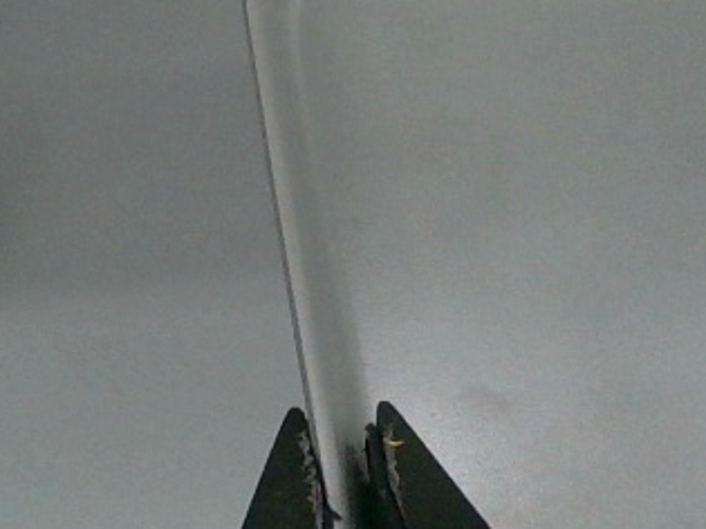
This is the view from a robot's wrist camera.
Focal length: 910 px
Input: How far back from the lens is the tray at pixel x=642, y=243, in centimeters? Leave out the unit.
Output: 12.7
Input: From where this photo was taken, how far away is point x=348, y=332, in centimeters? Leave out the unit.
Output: 11.5
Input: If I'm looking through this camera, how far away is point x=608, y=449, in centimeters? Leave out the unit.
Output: 11.1
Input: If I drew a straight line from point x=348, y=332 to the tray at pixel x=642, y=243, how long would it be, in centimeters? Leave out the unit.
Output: 4.3
